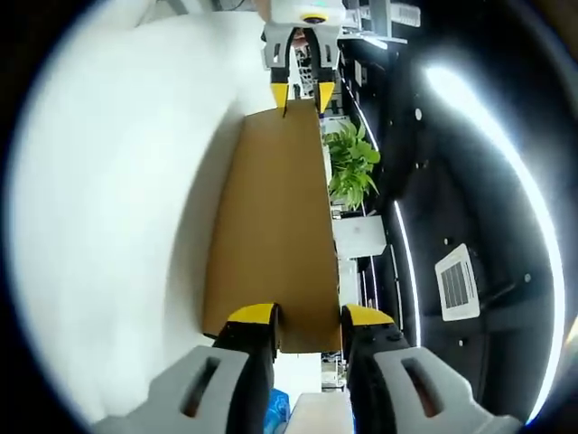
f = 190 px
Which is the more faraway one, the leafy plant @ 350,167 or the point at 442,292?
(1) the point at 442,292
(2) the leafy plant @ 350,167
(1)
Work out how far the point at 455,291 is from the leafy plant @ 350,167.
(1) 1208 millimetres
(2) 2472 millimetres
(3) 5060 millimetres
(2)
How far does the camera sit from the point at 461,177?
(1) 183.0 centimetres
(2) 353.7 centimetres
(1)
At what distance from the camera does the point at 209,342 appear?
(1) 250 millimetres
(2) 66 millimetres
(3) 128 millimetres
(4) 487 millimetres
(3)
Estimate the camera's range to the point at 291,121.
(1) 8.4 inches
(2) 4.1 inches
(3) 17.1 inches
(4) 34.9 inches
(1)
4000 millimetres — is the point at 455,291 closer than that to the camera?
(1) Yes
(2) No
(1)
